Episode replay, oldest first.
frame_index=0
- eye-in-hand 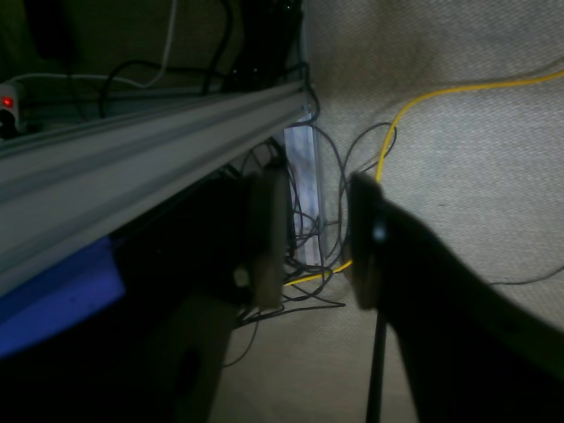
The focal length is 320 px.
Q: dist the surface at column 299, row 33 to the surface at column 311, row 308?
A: roughly 65.1 centimeters
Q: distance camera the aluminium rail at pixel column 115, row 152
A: roughly 21.8 centimeters
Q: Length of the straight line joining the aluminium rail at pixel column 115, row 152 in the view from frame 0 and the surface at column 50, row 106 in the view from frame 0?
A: roughly 85.8 centimeters
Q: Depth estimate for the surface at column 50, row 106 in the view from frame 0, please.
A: roughly 88.7 centimeters
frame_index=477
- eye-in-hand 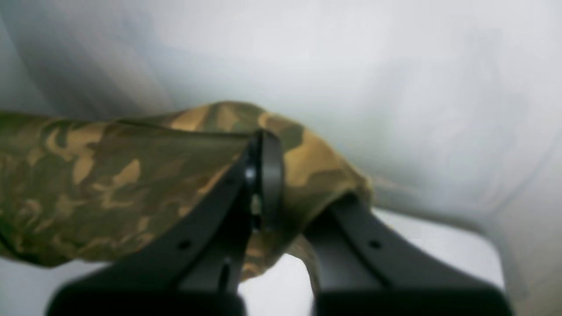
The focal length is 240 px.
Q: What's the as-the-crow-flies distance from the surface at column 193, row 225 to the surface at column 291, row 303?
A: roughly 44.8 centimeters
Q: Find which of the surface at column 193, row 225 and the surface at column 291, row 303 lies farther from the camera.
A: the surface at column 291, row 303
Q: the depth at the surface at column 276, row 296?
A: roughly 44.6 centimeters
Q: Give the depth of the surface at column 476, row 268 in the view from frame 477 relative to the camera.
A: roughly 45.0 centimeters
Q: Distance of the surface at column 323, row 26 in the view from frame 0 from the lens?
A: roughly 57.8 centimeters
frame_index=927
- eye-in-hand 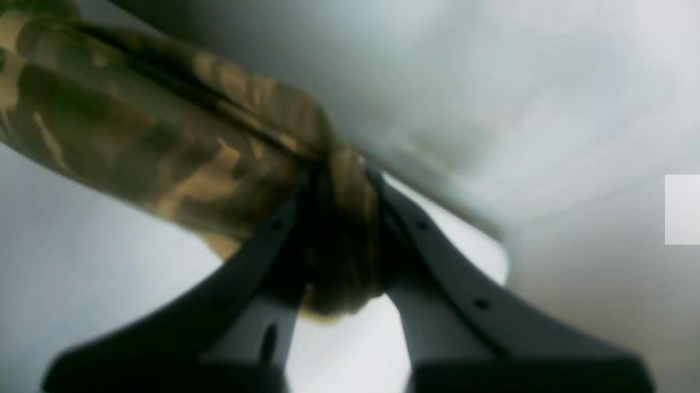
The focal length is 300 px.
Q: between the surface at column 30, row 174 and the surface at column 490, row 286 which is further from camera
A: the surface at column 30, row 174
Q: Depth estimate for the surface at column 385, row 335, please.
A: roughly 49.7 centimeters
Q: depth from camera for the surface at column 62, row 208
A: roughly 44.4 centimeters
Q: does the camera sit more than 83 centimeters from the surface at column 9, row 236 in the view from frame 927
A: nope
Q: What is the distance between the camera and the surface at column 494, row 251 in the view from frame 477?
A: roughly 47.1 centimeters
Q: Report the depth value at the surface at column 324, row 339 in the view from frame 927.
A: roughly 47.2 centimeters
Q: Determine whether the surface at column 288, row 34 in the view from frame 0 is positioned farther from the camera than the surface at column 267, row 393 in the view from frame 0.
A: nope
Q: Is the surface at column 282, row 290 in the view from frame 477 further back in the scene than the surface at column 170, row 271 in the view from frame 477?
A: yep
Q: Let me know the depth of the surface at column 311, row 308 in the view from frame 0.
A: roughly 86.7 centimeters
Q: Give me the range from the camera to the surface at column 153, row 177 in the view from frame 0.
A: roughly 25.0 centimeters
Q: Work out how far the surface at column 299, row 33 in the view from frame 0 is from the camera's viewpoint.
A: roughly 56.3 centimeters
